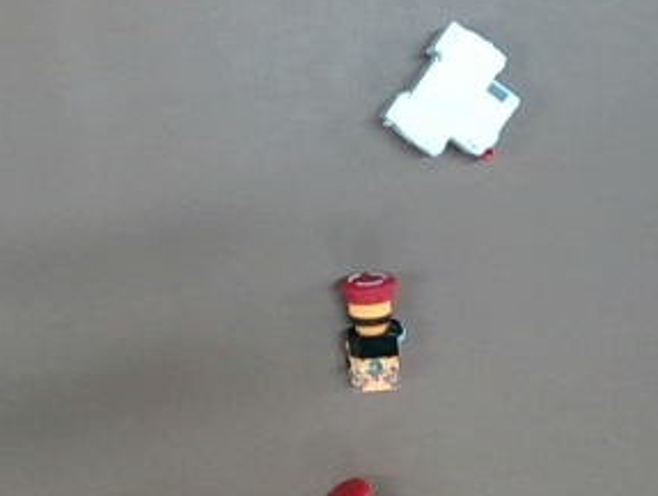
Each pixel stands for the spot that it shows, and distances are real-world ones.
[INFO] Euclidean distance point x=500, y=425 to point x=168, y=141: 313 millimetres
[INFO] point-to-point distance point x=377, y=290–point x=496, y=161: 123 millimetres
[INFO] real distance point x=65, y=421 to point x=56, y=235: 136 millimetres
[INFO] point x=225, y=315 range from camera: 625 millimetres
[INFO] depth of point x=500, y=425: 651 millimetres
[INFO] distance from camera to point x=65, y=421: 628 millimetres
